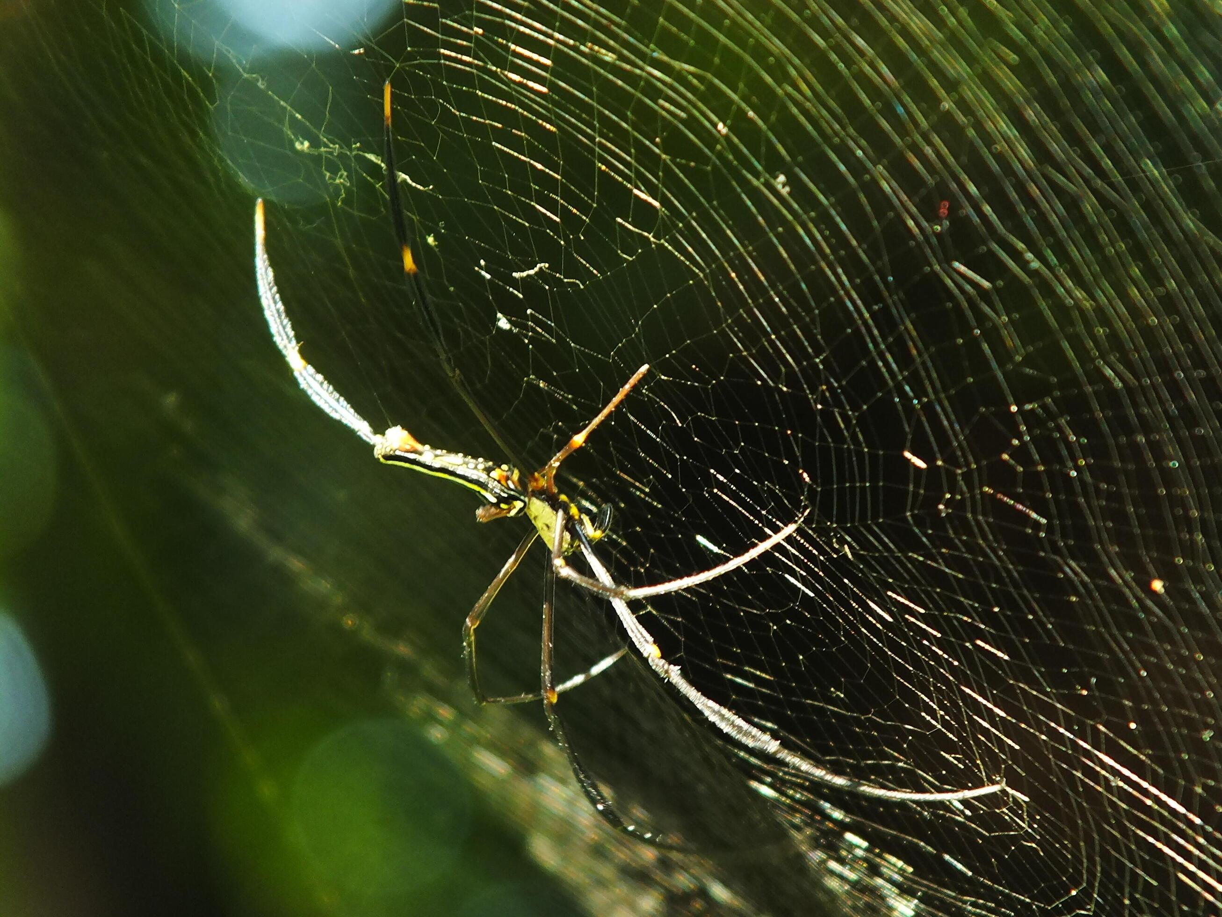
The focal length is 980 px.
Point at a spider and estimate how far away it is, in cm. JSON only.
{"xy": [553, 534], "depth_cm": 12.9}
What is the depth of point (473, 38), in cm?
10.0
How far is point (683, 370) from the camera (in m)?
0.105
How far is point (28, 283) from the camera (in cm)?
19.2
